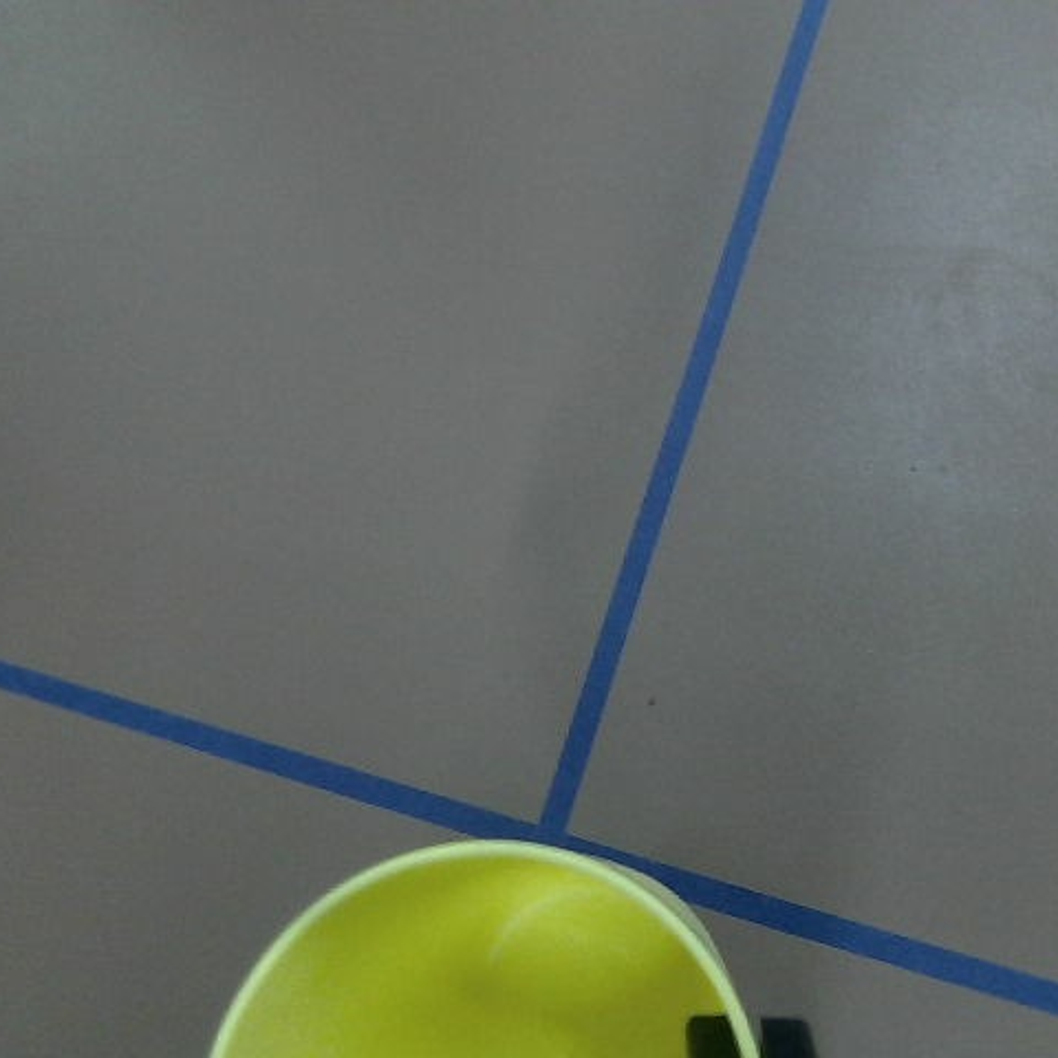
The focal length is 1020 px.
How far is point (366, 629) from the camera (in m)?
0.372
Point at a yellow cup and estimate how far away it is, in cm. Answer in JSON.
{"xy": [468, 948], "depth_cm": 20.4}
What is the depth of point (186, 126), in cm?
42.6
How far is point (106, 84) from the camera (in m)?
0.432
